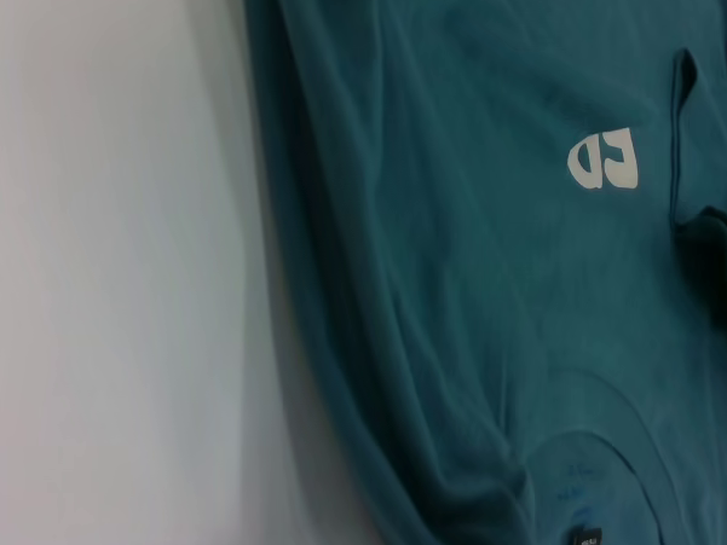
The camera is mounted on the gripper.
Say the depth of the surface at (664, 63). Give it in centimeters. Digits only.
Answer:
41.5
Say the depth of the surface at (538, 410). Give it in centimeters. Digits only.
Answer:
26.6
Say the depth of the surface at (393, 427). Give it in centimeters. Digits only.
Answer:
21.0
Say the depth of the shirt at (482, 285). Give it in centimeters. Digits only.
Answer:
24.9
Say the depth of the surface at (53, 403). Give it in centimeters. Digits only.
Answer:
14.9
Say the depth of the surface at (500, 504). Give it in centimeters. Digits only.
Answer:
23.5
